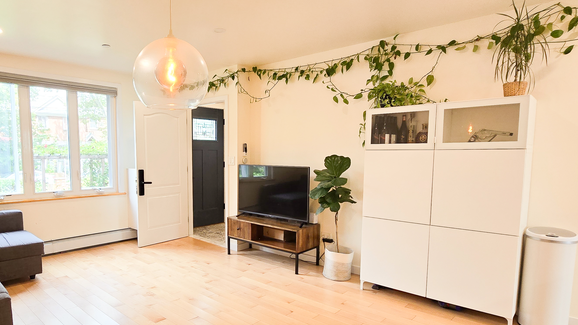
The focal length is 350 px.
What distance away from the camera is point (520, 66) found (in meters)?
3.14

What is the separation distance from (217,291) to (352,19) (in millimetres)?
2816

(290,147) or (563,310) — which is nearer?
(563,310)

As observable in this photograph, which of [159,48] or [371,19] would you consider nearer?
[159,48]

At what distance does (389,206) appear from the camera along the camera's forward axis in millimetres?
3423

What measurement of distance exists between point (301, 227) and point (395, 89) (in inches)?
68.2

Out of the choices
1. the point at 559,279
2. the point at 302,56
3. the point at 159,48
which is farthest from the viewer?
the point at 302,56

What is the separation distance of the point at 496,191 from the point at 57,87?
4952 millimetres

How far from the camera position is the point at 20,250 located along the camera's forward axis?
3.07m

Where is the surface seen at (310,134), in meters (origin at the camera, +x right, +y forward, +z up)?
(0.22, 4.37, 0.32)

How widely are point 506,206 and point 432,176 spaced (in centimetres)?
55

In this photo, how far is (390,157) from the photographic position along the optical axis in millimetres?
3429

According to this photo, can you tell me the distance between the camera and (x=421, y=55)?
3727 millimetres

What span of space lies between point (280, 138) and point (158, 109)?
1885mm

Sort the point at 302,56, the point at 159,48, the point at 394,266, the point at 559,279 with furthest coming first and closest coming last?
the point at 302,56 → the point at 394,266 → the point at 559,279 → the point at 159,48

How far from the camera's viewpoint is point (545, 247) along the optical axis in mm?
2903

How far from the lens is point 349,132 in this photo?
408 cm

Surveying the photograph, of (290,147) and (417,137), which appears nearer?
(417,137)

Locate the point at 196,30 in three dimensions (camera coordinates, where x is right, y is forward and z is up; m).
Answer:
(-0.91, 3.31, 1.26)

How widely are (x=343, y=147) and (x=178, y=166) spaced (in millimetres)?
2525

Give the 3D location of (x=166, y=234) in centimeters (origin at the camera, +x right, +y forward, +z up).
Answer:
(-188, 495, -110)

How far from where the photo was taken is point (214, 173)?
6286mm

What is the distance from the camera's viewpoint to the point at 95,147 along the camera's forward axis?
4.65 m
